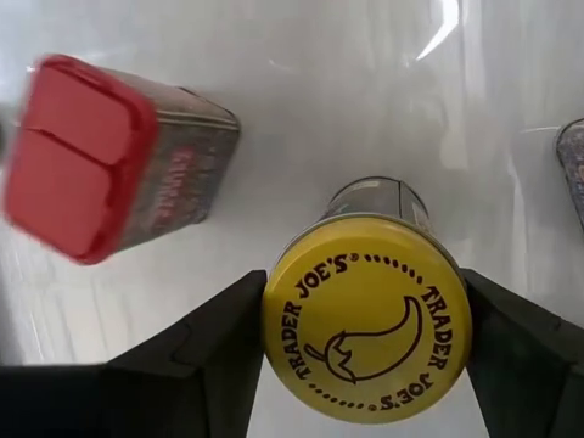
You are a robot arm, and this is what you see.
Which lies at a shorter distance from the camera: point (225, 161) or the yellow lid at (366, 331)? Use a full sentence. Checking point (225, 161) against the yellow lid at (366, 331), the one with less depth is the yellow lid at (366, 331).
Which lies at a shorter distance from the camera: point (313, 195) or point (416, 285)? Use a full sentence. Checking point (313, 195) against point (416, 285), the one with less depth is point (416, 285).
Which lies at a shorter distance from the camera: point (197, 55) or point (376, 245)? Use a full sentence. Checking point (197, 55) against point (376, 245), the one with less depth is point (376, 245).
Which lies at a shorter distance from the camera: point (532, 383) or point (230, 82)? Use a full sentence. Checking point (532, 383) against point (230, 82), the one with less depth is point (532, 383).
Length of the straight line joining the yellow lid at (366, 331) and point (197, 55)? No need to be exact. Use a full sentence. The actual distance between the yellow lid at (366, 331) and point (197, 55) is close to 175 mm.
